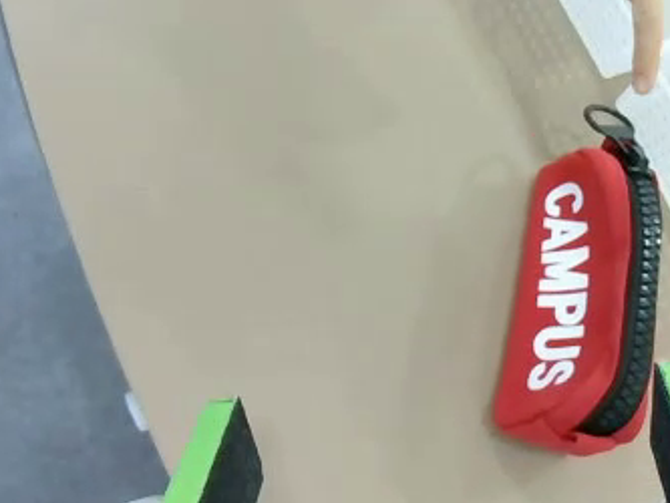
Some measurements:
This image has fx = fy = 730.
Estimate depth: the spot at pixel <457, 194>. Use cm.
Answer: 52.4 cm
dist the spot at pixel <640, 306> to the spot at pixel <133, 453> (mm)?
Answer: 1073 mm
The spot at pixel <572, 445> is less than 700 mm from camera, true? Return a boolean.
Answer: true
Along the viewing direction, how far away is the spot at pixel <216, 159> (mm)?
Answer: 491 mm
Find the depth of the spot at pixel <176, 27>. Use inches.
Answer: 20.0 in
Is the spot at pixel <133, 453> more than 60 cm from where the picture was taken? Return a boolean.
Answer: true
